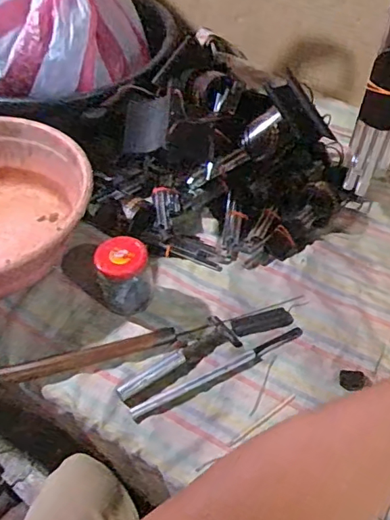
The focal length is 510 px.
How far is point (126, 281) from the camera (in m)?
0.652
